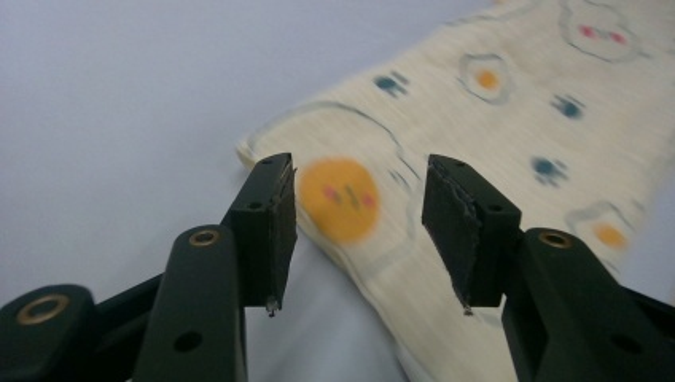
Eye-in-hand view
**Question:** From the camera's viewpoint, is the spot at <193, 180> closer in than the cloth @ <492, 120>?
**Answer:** yes

